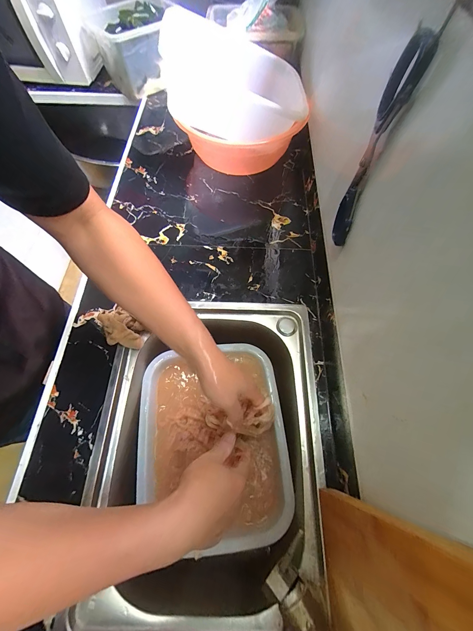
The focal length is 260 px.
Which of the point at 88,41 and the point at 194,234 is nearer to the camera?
the point at 194,234

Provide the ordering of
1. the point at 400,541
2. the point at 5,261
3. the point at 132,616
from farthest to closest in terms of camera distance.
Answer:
1. the point at 5,261
2. the point at 132,616
3. the point at 400,541

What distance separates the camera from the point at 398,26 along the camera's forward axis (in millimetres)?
408

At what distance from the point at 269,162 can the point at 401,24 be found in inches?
11.03

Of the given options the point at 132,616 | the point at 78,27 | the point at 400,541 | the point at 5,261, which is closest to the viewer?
the point at 400,541

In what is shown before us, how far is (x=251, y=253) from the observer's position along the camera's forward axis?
22.16 inches

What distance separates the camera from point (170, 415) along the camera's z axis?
49.4 cm

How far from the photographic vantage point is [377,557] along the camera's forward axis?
0.741ft

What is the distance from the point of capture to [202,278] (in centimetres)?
53.6

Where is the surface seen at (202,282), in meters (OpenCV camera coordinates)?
(-0.070, -0.067, 0.533)

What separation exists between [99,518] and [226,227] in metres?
0.537

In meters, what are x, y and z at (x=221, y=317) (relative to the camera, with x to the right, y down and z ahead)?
(-0.029, 0.004, 0.508)

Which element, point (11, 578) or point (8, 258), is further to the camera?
point (8, 258)

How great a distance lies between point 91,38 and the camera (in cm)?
71.2

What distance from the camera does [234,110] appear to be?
75.5cm

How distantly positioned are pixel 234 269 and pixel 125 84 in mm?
666

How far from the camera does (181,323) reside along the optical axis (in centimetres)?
33.0

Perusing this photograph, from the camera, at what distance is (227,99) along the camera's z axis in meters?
0.740

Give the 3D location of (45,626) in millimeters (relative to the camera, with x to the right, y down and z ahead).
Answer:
(-232, 377, 317)

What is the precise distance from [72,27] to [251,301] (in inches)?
33.76

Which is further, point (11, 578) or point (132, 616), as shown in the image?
point (132, 616)

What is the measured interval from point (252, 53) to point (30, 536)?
88.0cm

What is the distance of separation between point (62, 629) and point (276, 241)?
668 millimetres
